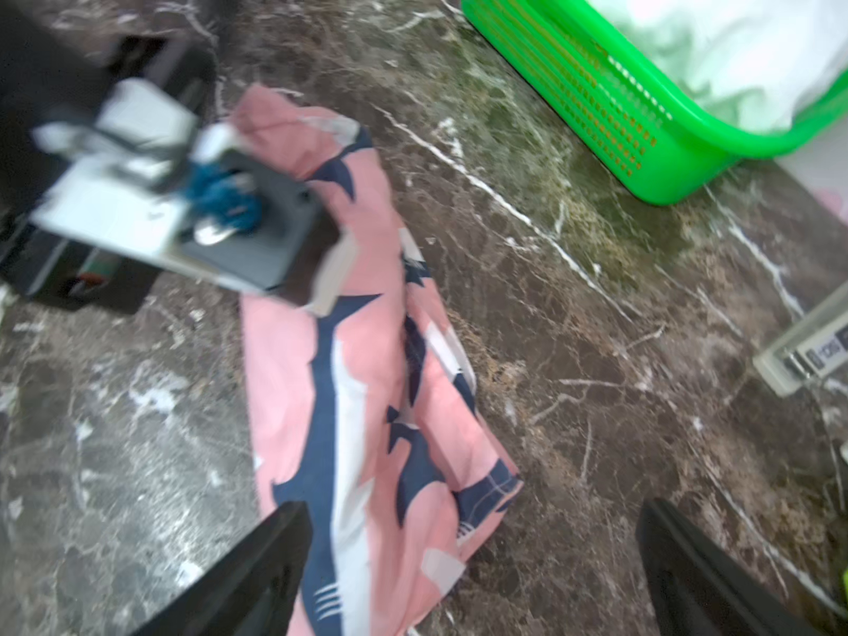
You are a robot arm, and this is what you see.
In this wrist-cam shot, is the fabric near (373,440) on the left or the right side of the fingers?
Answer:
left
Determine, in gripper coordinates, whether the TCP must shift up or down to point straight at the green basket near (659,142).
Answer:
up
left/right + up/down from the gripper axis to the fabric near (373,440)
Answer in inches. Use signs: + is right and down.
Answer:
-1.7, 1.0
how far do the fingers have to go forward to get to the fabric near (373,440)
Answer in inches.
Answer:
2.1
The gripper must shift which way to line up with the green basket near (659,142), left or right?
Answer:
right
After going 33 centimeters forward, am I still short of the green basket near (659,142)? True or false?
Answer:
false
